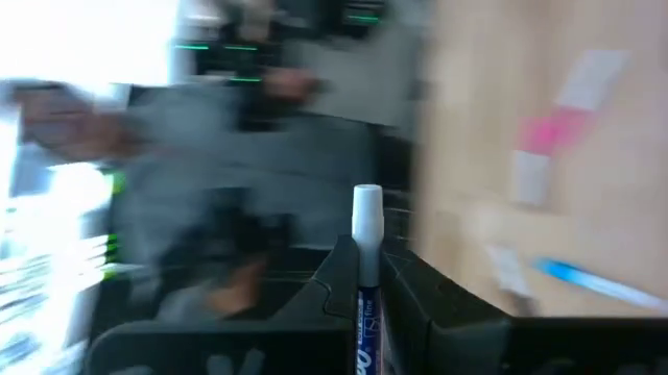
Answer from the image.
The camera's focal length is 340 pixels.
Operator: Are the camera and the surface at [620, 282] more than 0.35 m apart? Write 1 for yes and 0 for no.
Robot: 0
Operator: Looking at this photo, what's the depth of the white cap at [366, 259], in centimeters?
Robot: The depth is 9.6 cm.
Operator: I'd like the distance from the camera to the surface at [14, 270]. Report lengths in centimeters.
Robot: The camera is 172.1 cm from the surface at [14, 270].
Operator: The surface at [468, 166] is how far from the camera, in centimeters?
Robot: Its depth is about 44.2 cm.
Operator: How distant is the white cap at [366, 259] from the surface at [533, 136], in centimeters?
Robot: About 33.0 cm apart.
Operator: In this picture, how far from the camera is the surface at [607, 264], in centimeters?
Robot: Somewhere near 27.0 cm.
